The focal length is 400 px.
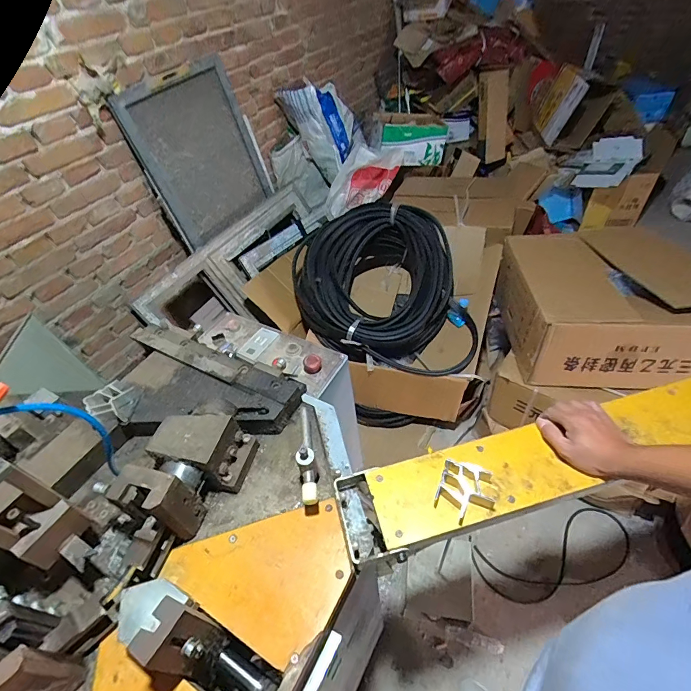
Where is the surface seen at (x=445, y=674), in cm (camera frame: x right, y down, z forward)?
(29.2, 95.8, 115.3)

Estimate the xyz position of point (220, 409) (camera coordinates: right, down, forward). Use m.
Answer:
(-0.203, 0.104, 0.644)

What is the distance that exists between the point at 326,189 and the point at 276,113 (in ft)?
1.30

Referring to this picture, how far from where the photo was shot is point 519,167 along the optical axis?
2180 mm

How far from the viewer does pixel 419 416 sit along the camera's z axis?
1588mm

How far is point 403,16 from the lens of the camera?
1.91 metres

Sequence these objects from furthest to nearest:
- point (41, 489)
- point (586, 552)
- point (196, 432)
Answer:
point (586, 552)
point (196, 432)
point (41, 489)

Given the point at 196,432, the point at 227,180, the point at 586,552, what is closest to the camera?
the point at 196,432

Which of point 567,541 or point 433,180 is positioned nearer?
point 567,541

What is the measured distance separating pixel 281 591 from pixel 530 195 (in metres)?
2.44

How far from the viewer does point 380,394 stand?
1.53m

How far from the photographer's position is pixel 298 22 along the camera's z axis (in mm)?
1613

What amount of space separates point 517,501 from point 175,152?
4.832 ft

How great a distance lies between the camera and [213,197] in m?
1.53

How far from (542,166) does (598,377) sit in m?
1.58

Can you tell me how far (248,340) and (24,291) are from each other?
80.7cm

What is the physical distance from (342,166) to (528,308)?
1.09 meters

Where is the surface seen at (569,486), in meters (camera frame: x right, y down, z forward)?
(0.333, 0.210, 0.590)

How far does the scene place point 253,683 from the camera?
52.3cm

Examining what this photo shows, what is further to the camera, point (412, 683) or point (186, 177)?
point (186, 177)

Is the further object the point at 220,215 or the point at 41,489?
the point at 220,215

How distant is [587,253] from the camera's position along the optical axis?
4.736ft

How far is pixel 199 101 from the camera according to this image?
1414 mm
